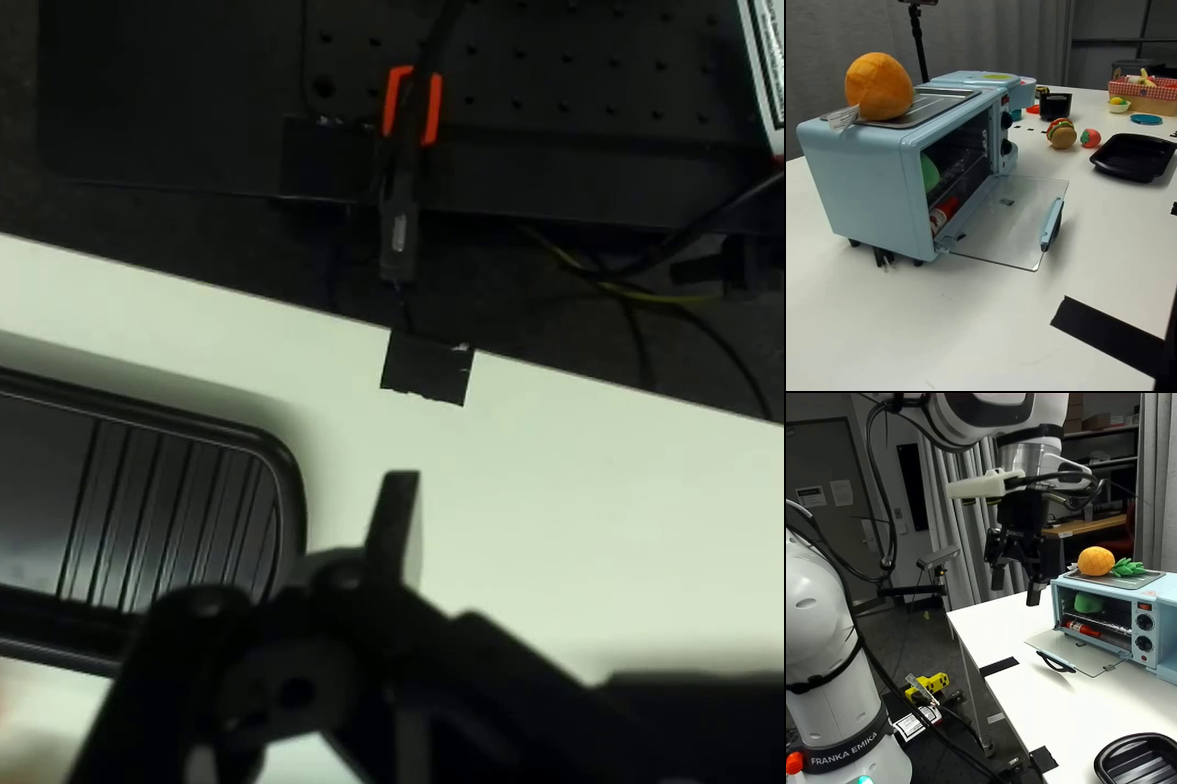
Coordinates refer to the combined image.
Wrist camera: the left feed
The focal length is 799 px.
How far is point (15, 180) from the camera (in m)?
1.185
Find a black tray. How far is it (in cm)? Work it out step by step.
Pixel: (50, 505)
Endpoints: (21, 659), (87, 388)
Size in pixels = √((87 − 21)² + (659 − 388)²) = 279 px
Physical size ≈ 15.8 cm
Distance from the camera = focal length × physical size ÷ size in pixels = 799 × 15.8 ÷ 279 = 45.2 cm
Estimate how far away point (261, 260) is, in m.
1.218
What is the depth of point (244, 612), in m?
0.108
